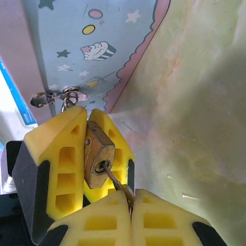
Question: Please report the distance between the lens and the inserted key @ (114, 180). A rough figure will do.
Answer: About 10 cm.

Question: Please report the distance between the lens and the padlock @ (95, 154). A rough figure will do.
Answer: About 10 cm.

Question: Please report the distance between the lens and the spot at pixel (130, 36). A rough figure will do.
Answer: About 10 cm.

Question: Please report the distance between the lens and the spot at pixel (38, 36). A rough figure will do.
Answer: About 8 cm.

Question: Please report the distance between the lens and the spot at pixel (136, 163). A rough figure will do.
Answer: About 18 cm.

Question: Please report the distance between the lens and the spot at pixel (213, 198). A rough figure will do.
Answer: About 9 cm.

